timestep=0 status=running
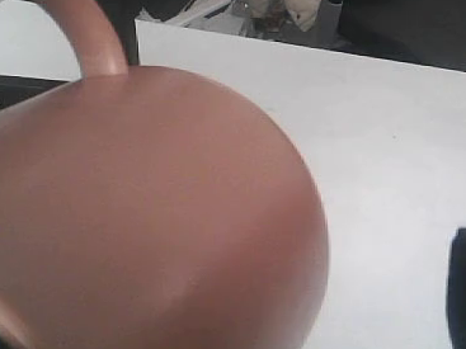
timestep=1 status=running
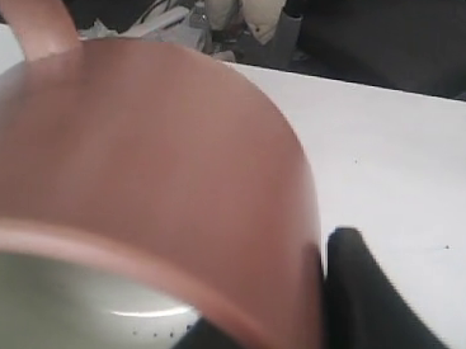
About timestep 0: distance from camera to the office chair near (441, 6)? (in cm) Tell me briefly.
Roughly 136 cm from the viewpoint.

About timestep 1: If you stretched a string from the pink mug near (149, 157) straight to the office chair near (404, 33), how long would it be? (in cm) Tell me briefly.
Close to 135 cm.

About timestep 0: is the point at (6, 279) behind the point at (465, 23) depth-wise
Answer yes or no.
no

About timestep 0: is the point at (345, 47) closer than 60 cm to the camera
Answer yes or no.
no

